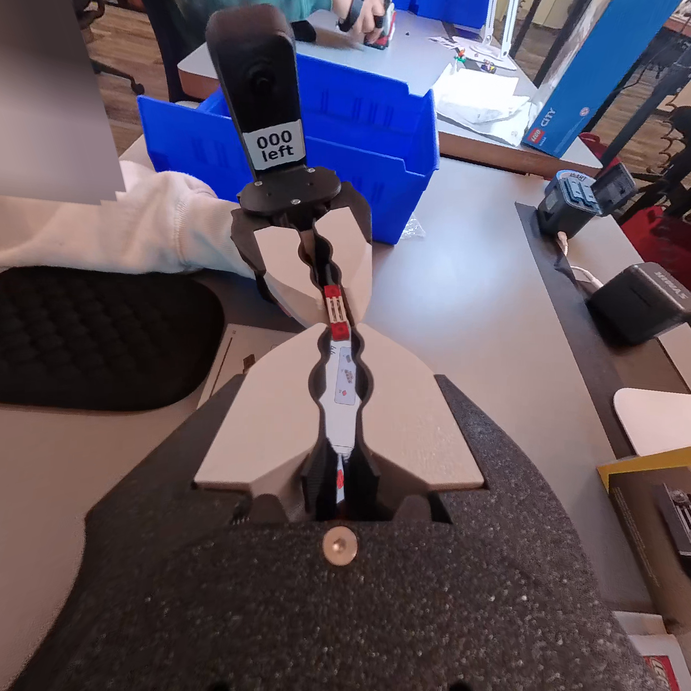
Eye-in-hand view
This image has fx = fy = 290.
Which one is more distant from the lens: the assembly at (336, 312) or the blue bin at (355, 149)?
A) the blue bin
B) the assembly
A

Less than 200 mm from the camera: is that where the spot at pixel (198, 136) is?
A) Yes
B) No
B

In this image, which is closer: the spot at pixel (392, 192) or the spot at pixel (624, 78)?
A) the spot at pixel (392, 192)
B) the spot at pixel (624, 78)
A

